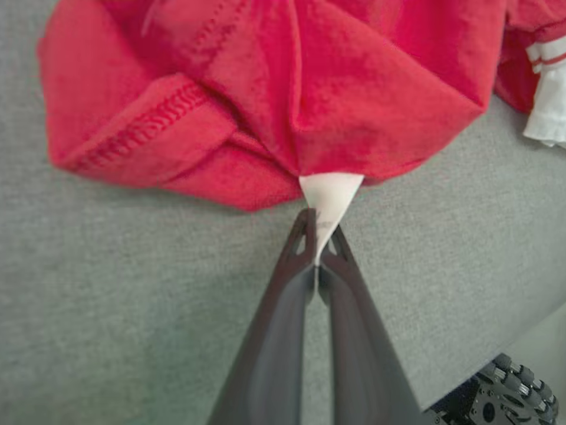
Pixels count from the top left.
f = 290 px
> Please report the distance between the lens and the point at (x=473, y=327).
Roughly 14.9 centimeters
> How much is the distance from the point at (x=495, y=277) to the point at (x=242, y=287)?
Roughly 14.7 centimeters
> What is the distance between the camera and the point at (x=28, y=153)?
Roughly 8.9 centimeters
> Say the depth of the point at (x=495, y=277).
Roughly 15.5 centimeters
